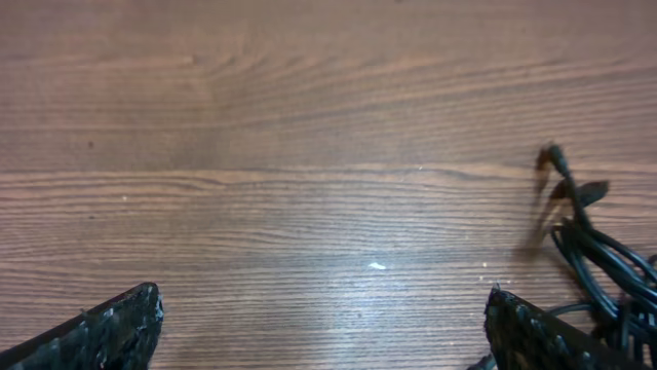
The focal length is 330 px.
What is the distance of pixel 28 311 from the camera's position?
215 mm

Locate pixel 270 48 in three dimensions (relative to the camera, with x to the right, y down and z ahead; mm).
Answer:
(-58, -133, 324)

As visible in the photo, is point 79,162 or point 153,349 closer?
point 153,349

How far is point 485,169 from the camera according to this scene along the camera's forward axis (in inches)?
10.95

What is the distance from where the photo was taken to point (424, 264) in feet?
0.791

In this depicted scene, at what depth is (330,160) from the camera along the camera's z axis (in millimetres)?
273

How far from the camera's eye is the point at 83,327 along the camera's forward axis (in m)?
0.066

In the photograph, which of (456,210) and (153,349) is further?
(456,210)

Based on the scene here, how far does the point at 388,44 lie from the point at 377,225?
0.192 m

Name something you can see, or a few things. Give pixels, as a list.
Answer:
- cables (595,247)

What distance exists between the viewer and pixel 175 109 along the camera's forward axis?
288 millimetres

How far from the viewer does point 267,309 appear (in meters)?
0.222

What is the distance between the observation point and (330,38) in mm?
334

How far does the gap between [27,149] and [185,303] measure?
0.186m

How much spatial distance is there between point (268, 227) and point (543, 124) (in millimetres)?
260

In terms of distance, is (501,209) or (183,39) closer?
(501,209)

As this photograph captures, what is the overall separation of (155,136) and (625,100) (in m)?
0.435

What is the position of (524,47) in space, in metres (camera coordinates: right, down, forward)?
(0.201, -0.143, 0.343)
